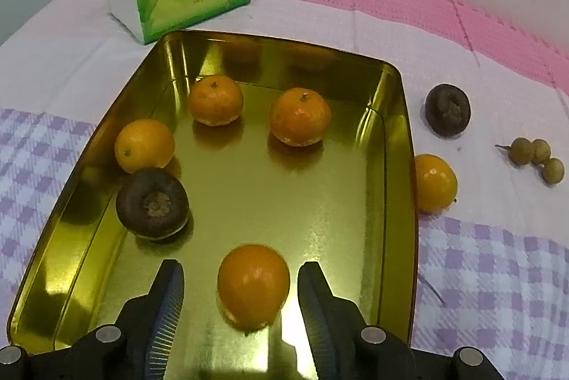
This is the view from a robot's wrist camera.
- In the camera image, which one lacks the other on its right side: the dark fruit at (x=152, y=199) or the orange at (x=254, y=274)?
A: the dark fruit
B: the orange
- B: the orange
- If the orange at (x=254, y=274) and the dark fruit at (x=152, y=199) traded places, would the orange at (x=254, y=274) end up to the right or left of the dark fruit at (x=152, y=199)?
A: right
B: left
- B: left
